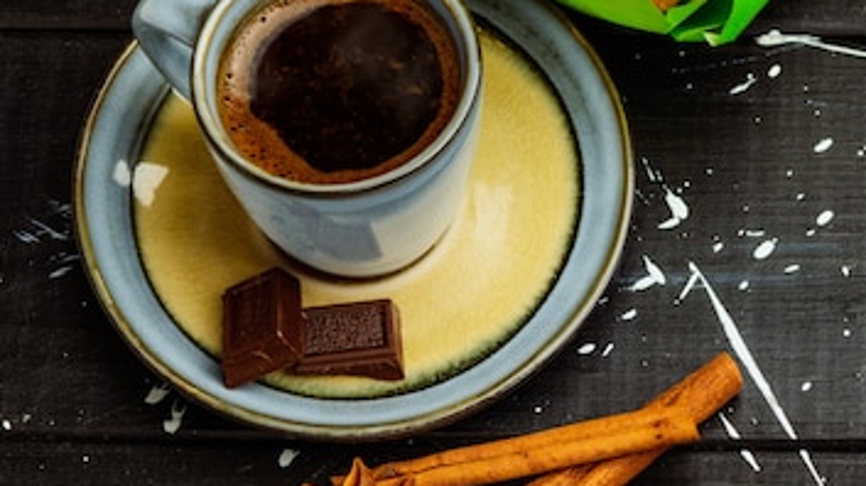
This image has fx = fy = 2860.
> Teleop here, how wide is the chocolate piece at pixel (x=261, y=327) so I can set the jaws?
1.8 cm
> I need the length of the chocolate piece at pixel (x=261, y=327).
That's around 2.7 cm.
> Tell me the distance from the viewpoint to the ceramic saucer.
65.8 cm or so.
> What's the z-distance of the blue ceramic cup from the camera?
About 62.8 cm.
